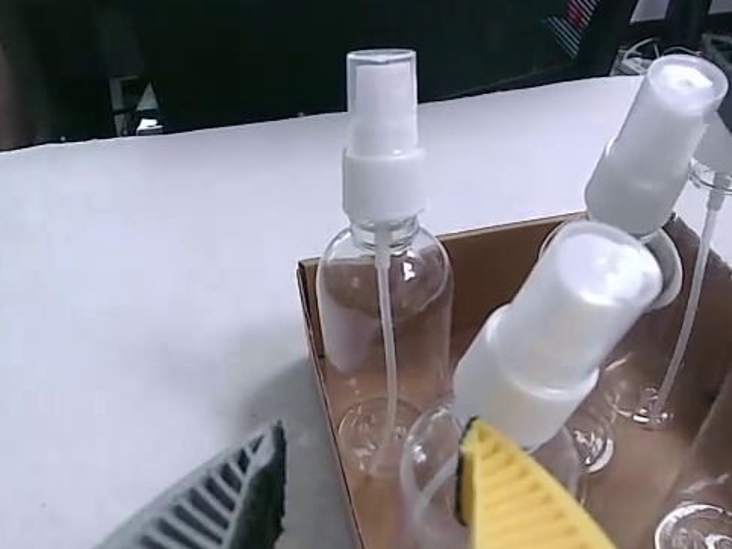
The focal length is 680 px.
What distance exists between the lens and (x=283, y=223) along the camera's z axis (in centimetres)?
39.5

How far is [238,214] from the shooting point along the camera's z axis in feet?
1.327

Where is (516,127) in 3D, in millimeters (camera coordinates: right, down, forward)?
(102, -100, 472)

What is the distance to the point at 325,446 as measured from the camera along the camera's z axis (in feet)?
0.898

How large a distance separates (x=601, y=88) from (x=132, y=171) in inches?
13.28

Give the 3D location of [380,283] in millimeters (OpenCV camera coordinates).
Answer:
(4, 3, 207)

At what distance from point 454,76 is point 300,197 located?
0.305 meters

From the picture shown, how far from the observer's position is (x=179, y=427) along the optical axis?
11.19 inches

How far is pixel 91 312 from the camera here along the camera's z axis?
34.1cm

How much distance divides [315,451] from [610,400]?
12.3 centimetres

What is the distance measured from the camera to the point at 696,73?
164 mm

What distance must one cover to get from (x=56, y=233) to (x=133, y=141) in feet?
0.356

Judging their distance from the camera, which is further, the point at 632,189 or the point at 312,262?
the point at 312,262

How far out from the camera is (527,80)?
0.673 m

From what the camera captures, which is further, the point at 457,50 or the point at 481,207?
the point at 457,50

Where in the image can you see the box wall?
(325, 386)

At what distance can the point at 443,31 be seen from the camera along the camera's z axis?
618 mm

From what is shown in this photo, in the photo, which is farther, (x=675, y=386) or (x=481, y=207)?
(x=481, y=207)
